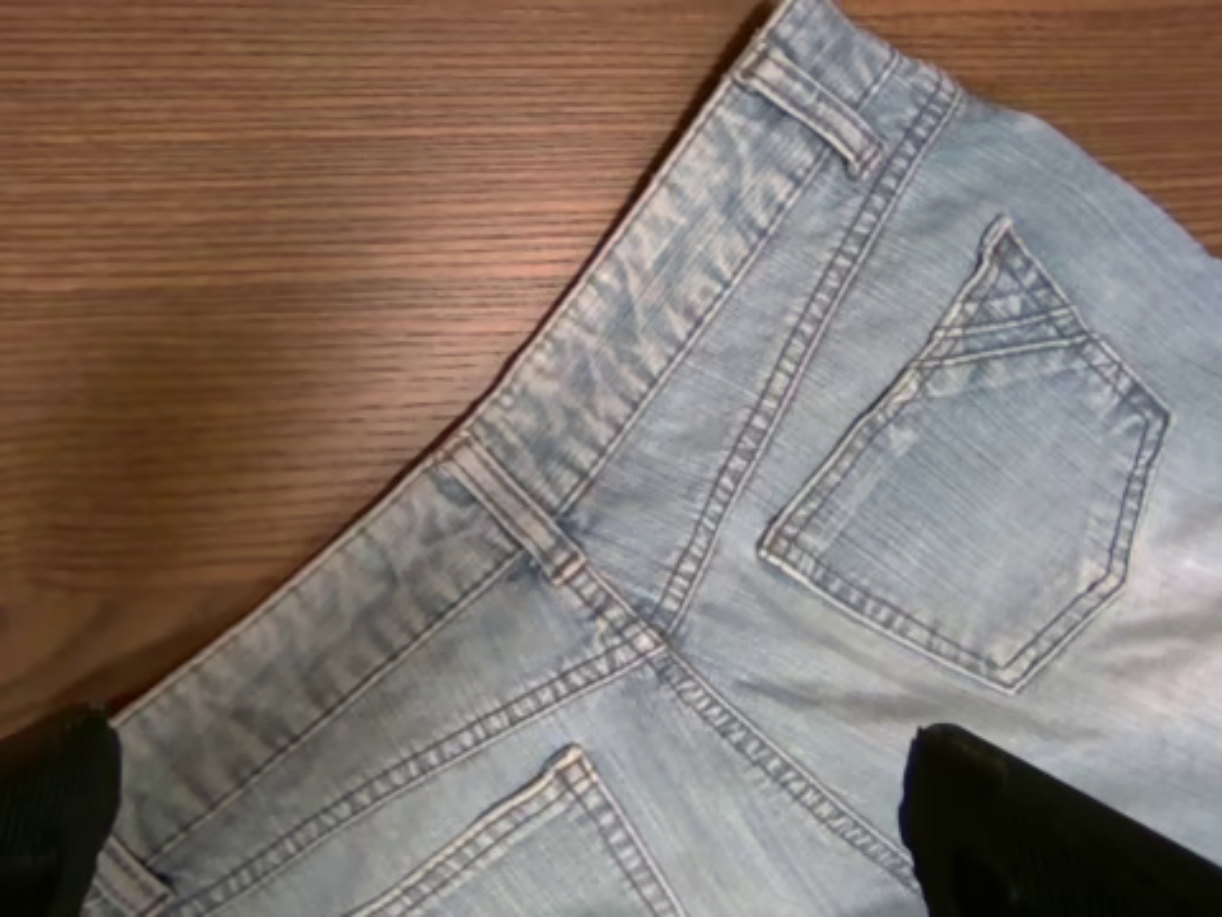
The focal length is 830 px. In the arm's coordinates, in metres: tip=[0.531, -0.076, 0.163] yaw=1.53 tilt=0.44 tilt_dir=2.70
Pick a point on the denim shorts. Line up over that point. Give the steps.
Denim shorts: at (879, 480)
Going straight down, the gripper lands at: (418, 537)
Gap right in the picture ≈ 0.157 m
Gap up in the picture ≈ 0.017 m
Picture right, in the arm's axes = (cos(yaw), sin(yaw)) = (cos(1.53), sin(1.53)) = (0.041, 0.999)
Picture up, in the arm's axes = (-sin(yaw), cos(yaw)) = (-0.999, 0.041)
Move = gap right × picture right + gap up × picture up = 0.157 × (0.041, 0.999) + 0.017 × (-0.999, 0.041) = (-0.011, 0.158) m
Target = tip + move = (0.531, -0.076) + (-0.011, 0.158) = (0.520, 0.082) m
Length of the move = √((-0.011)² + 0.158²) = 0.158 m
Lined up already (within 0.02 m)? 0.158 ≥ 0.02, so no
